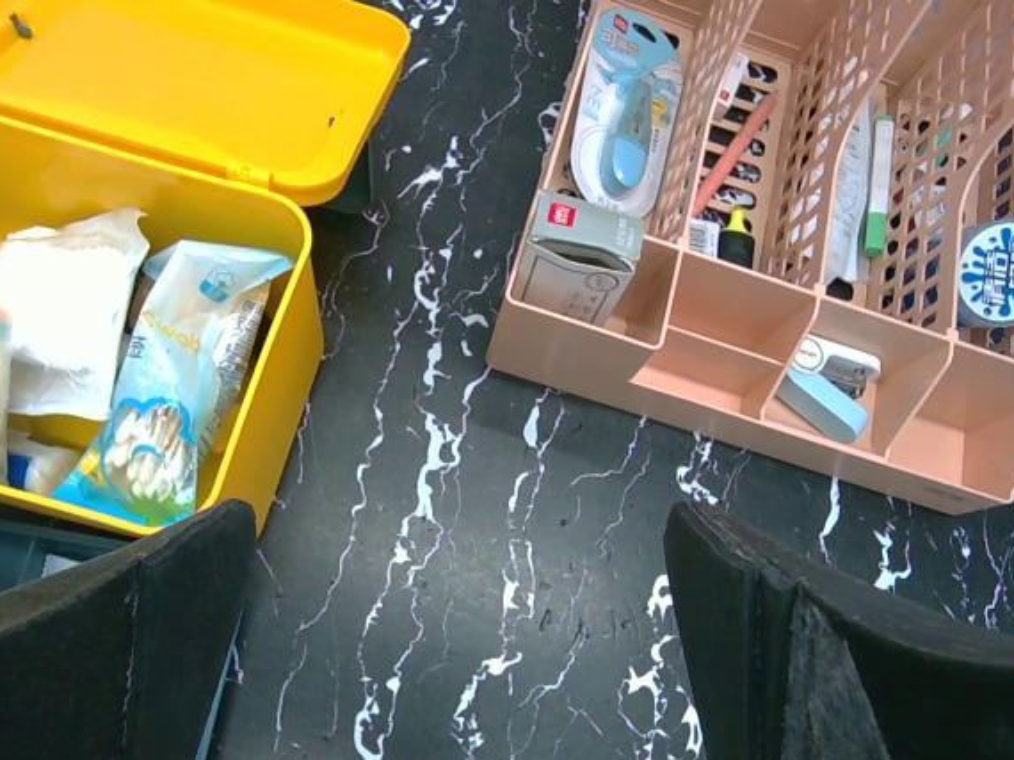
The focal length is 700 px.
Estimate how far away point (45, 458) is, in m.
0.35
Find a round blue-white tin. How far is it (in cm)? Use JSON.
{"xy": [1007, 262], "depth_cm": 41.7}
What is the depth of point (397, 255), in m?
0.45
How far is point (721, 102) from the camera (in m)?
0.49
